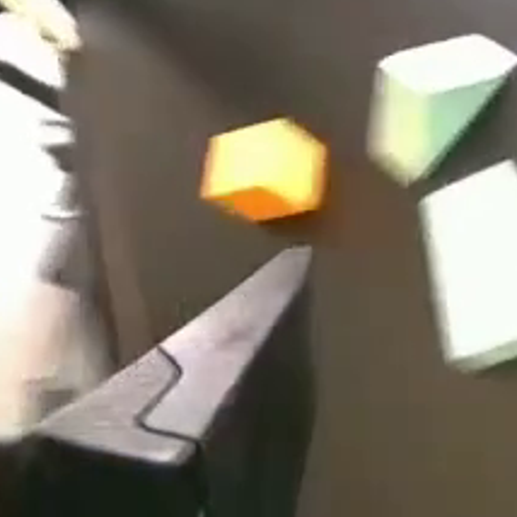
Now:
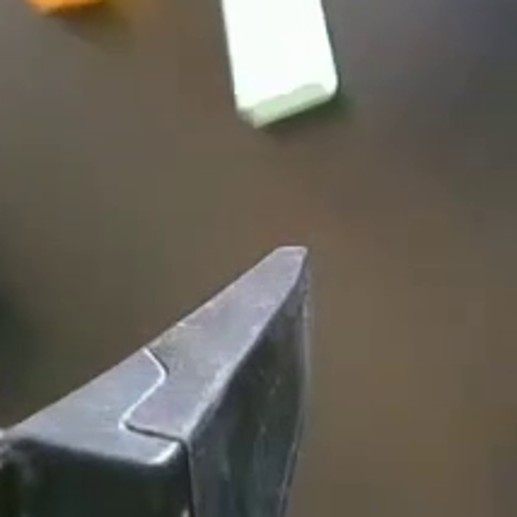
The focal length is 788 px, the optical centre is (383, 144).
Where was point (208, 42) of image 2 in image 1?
[416, 269]
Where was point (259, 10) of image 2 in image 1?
[471, 251]
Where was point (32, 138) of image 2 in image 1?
hidden
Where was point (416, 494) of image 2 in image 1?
out of view
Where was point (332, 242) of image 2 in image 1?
out of view
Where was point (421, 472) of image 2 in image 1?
out of view
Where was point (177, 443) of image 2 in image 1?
on the gripper
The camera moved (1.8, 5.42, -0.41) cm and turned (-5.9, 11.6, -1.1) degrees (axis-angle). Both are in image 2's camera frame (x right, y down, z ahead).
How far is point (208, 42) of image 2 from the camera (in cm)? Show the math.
In image 1: (416, 269)
Lens distortion: small
With the camera's turn undone = (416, 269) rotated by (5.9, -11.6, 1.1) degrees = (254, 187)
Disparity in y = 187 - 42 = 145 px
Pixels from centre = 187 - 144 = 43 px
Depth = (focal length × move down - pixels from centre × move ahead) / disparity = (788 × 5.42 - 43 × (-0.41)) / 145 = (4270.96 - (-17.63)) / 145 = 4288.59 / 145 = 29.6 cm
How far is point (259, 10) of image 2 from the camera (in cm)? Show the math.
In image 1: (471, 251)
Lens distortion: small
With the camera's turn undone = (471, 251) rotated by (5.9, -11.6, 1.1) degrees = (309, 169)
Disparity in y = 169 - 10 = 159 px
Pixels from centre = 169 - 144 = 25 px
Depth = (focal length × move down - pixels from centre × move ahead) / disparity = (788 × 5.42 - 25 × (-0.41)) / 159 = (4270.96 - (-10.25)) / 159 = 4281.21 / 159 = 26.9 cm
